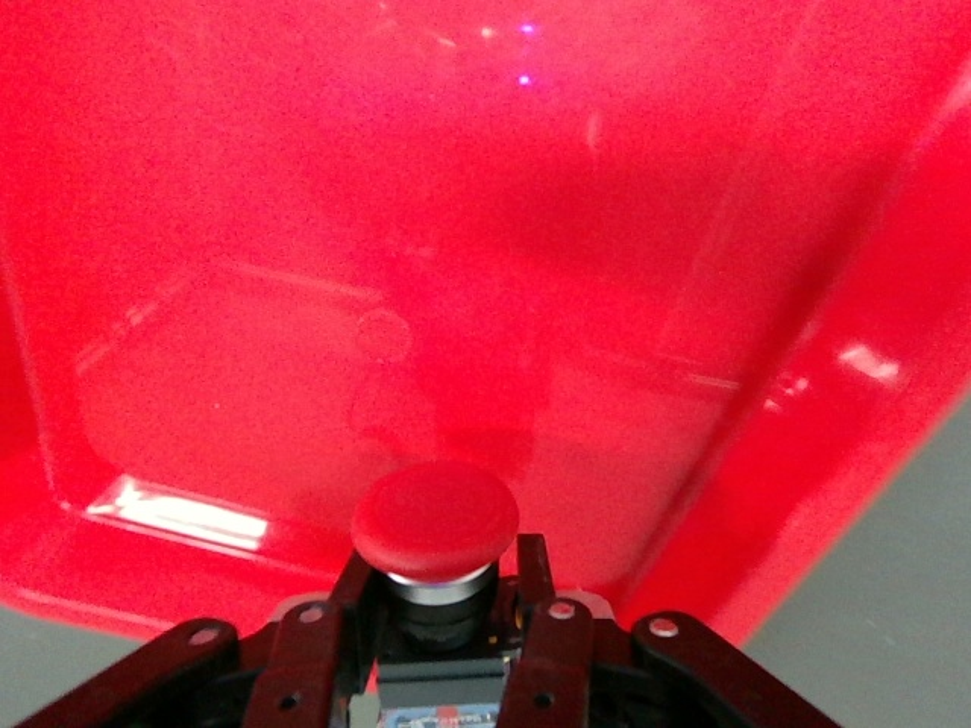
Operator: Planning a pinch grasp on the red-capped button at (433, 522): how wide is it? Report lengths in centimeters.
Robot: 4 cm
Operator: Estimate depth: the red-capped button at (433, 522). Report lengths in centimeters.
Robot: 13 cm
